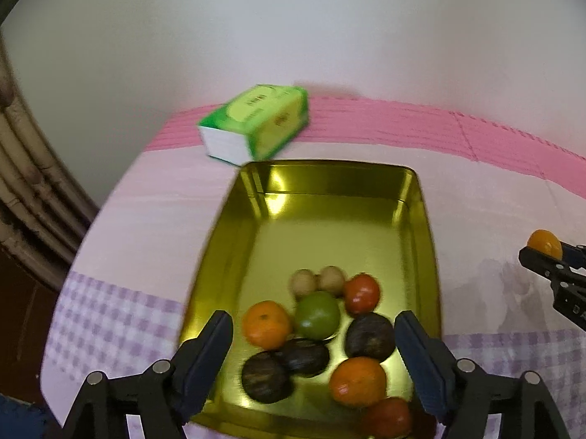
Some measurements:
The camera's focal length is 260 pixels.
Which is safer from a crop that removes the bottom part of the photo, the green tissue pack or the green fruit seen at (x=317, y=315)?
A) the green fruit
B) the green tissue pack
B
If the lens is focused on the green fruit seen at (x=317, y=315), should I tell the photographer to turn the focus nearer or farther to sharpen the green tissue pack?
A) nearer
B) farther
B
